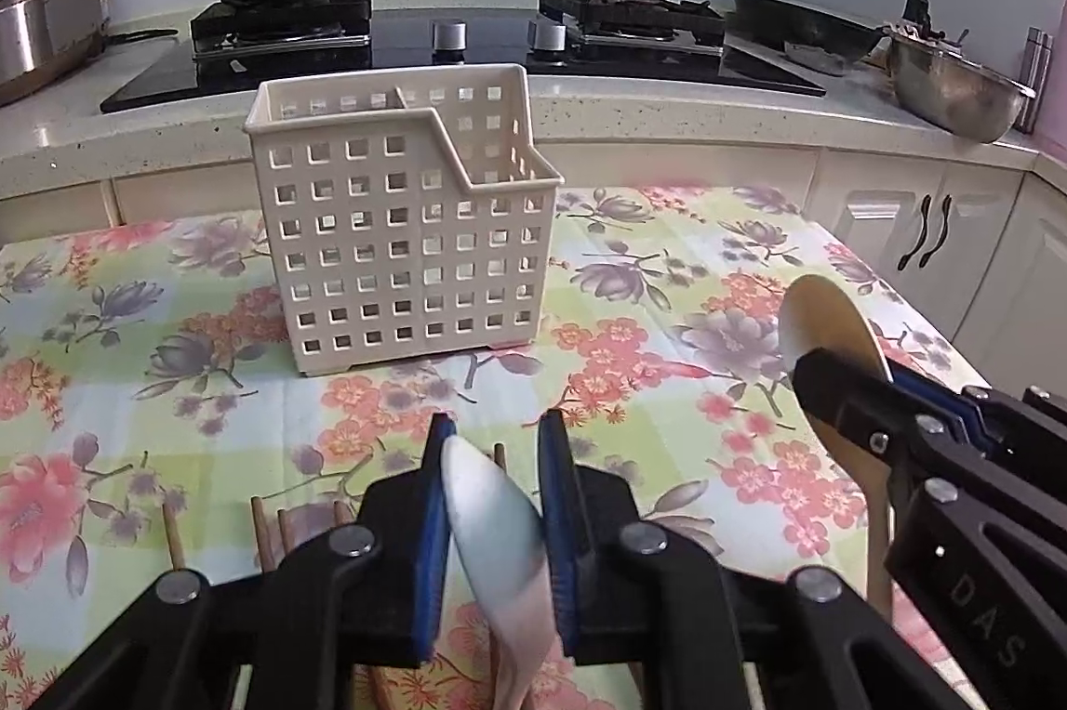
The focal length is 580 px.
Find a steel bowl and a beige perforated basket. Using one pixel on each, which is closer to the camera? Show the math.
Steel bowl: pixel (953, 92), depth: about 55.0 cm
Beige perforated basket: pixel (409, 192), depth: about 25.8 cm
Compare the depths: 25.8 < 55.0
Closer: beige perforated basket
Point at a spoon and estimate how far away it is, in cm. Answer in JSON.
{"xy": [492, 520], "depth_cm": 10.7}
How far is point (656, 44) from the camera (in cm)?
66.3
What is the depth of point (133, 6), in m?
0.776
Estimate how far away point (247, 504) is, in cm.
23.5
